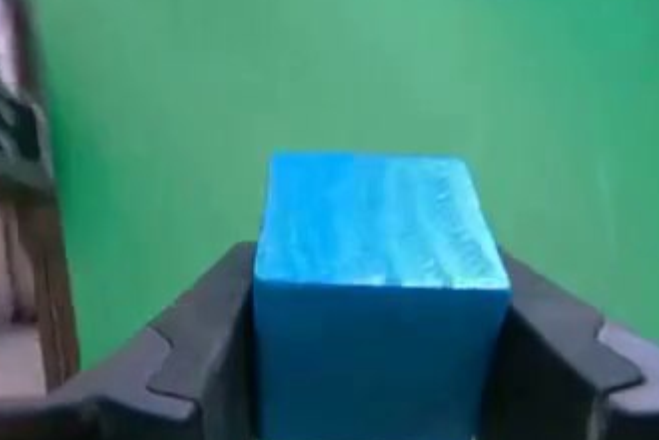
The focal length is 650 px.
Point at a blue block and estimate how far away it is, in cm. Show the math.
Location: (380, 275)
Edge pixels: (254, 302), (508, 302)
Apparent span = 508 - 254 = 254 px
Actual span ~ 3.0 cm
Depth = focal length * actual span / apparent span = 650 * 3.0 / 254 = 7.7 cm
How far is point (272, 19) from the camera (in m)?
0.275
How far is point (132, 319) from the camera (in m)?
0.250
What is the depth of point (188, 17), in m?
0.296
